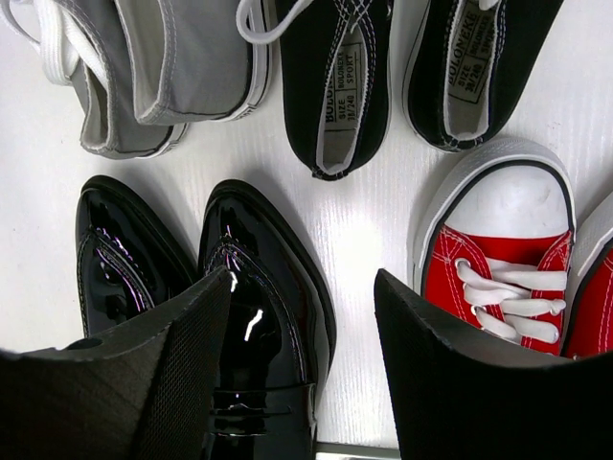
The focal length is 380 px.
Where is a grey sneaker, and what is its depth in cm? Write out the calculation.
Location: (196, 72)
Opposite edges: (131, 62), (270, 62)
Span in pixels = 270 − 131 = 139 px
Actual span ≈ 7.5 cm
Depth = focal length × actual span ÷ span in pixels = 380 × 7.5 ÷ 139 = 20.5 cm
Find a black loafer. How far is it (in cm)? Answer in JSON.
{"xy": [280, 340], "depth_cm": 24.7}
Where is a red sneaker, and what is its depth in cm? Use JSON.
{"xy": [494, 240], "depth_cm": 21.2}
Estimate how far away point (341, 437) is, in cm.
32.8
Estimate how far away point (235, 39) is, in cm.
19.9
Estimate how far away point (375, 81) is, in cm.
18.1
